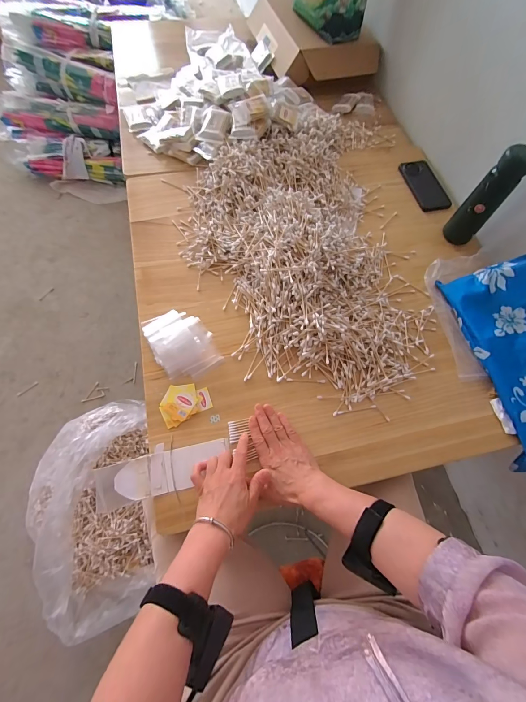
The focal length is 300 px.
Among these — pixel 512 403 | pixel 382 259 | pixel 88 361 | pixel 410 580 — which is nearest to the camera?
pixel 410 580

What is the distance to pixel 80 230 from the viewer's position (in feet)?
4.154

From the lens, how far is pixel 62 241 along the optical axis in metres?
1.248

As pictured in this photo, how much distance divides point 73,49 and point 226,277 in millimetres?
1384

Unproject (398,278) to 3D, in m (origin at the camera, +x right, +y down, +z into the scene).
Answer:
(0.271, -0.145, 0.601)

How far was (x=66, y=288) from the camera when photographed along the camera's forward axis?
1165 millimetres

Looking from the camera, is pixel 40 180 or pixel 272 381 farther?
pixel 40 180

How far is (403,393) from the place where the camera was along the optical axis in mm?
514

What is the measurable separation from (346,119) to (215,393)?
794mm

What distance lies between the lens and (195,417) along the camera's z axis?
0.501 metres

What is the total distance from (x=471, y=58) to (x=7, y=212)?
5.562ft

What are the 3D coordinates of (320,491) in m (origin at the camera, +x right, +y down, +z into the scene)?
(0.077, 0.191, 0.405)

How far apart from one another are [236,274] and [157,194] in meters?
0.287

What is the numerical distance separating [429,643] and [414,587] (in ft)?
0.205

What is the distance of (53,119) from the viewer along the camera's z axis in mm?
1256

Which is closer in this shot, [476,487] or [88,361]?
[476,487]

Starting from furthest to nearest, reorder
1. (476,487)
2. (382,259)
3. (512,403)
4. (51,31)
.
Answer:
1. (51,31)
2. (476,487)
3. (382,259)
4. (512,403)

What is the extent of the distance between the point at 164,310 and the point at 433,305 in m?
0.511

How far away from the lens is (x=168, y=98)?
2.591 ft

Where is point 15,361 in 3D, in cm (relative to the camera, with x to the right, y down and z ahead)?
(-87.7, 3.7, 106.0)

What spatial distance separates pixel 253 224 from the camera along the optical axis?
1.971 ft

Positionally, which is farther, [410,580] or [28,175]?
[28,175]

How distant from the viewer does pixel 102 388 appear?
994mm
